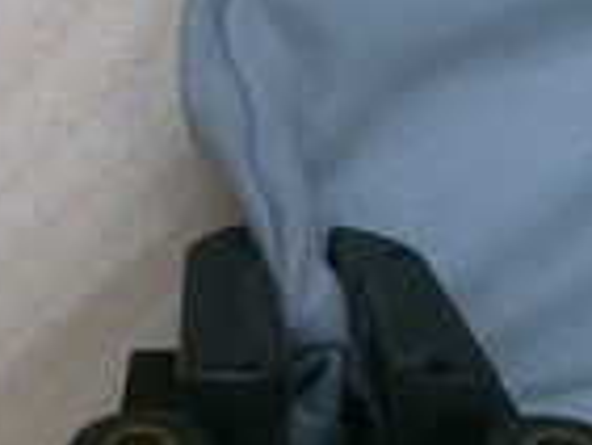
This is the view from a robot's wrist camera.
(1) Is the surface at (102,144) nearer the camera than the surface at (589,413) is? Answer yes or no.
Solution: no
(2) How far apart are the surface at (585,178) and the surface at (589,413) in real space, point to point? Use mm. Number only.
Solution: 25
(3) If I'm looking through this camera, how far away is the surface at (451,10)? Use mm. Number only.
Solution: 104
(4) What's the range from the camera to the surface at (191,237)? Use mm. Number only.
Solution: 109
